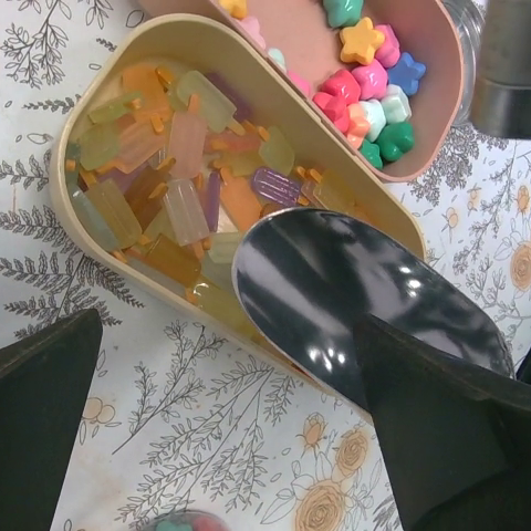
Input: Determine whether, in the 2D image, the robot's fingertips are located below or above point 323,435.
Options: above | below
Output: above
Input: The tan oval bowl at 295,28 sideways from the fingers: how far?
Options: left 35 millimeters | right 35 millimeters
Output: right 35 millimeters
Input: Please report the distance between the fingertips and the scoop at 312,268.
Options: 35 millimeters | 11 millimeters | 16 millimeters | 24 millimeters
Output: 35 millimeters
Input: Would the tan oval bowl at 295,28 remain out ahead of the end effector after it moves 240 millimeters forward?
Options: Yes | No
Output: No
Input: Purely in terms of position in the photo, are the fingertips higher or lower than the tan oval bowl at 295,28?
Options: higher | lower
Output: lower
